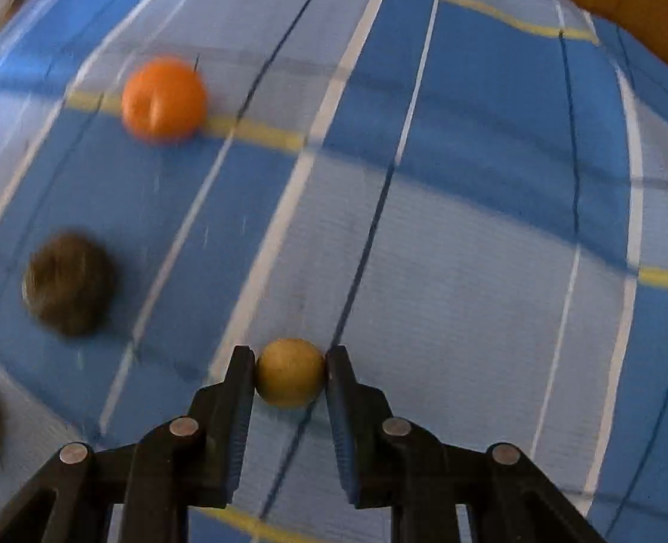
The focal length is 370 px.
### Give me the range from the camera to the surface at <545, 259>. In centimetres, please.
14.5 cm

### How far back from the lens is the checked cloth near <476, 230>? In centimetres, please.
14.8 cm

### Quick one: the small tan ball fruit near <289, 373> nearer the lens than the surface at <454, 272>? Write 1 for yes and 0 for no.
1

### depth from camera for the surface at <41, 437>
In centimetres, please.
11.9 cm

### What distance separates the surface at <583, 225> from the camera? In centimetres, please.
14.9 cm

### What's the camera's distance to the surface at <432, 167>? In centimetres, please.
15.6 cm

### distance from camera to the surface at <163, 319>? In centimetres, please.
13.8 cm

